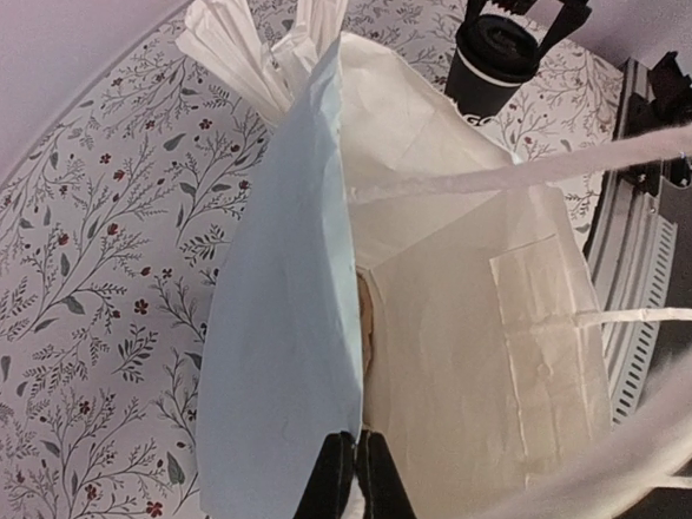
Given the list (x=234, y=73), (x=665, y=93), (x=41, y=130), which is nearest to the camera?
(x=234, y=73)

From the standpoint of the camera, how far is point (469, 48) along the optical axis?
32.5 cm

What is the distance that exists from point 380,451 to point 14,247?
0.54 m

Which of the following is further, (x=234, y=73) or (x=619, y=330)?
(x=619, y=330)

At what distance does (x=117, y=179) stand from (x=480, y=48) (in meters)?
0.43

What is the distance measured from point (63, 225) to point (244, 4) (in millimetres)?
343

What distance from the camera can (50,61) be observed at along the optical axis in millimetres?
422

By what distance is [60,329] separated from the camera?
369 millimetres

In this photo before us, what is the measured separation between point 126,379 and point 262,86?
1.012 feet

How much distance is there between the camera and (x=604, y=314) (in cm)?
38.6

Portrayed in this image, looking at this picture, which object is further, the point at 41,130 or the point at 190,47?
the point at 41,130

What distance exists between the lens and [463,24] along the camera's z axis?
32.7 centimetres

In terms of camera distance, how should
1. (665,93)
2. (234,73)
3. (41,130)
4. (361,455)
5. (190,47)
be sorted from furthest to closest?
(41,130), (665,93), (234,73), (190,47), (361,455)

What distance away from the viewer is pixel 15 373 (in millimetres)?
347

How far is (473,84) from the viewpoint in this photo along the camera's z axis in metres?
0.35

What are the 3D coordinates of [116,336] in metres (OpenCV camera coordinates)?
(-0.240, 0.082, 0.369)

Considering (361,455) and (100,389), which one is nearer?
(361,455)

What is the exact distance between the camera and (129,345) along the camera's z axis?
0.37 metres

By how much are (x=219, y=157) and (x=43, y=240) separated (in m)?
0.25

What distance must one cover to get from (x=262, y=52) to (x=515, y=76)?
0.23m

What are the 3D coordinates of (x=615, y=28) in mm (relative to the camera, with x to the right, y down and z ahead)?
(487, -411, 526)

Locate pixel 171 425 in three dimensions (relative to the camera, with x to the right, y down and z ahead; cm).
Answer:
(-16.8, 16.1, 34.2)

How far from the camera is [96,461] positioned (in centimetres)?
32.2
